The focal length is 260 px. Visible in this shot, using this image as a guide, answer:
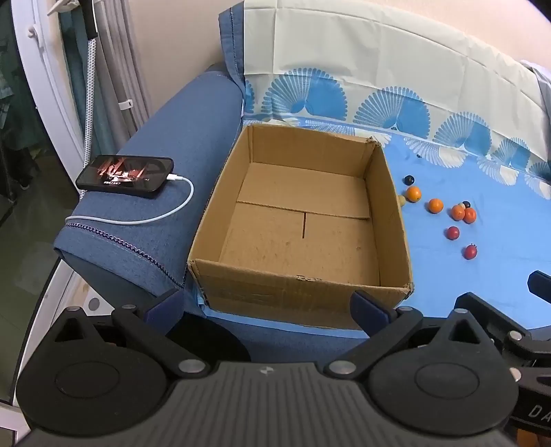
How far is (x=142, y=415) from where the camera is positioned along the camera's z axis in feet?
0.127

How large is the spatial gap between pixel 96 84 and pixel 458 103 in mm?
1188

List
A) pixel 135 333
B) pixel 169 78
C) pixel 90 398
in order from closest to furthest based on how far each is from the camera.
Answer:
pixel 90 398
pixel 135 333
pixel 169 78

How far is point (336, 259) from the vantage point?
0.417 metres

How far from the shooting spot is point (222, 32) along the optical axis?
1.888 ft

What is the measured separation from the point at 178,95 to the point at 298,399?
26.77 inches

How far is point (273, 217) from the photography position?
474mm

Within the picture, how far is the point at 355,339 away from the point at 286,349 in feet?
0.357

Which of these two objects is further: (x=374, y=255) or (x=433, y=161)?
(x=433, y=161)

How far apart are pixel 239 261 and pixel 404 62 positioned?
2.412 ft

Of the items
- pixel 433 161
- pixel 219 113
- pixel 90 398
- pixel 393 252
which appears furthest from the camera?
pixel 433 161

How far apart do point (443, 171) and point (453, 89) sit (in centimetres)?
29.9

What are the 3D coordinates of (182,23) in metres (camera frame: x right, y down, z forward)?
(-0.320, -0.765, 0.675)

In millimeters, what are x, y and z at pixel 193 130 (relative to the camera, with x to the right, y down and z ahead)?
(-146, -193, 457)

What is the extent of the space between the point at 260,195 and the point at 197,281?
0.244 m

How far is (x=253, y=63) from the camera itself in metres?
0.634

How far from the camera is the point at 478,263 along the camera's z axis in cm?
42.2

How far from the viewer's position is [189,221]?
14.63 inches

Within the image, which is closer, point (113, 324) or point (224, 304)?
point (113, 324)

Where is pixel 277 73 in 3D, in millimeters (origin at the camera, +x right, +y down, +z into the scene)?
(25, -451, 640)

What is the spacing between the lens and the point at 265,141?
52.4 centimetres

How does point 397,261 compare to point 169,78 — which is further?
point 169,78

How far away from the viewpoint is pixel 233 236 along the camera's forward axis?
0.444m
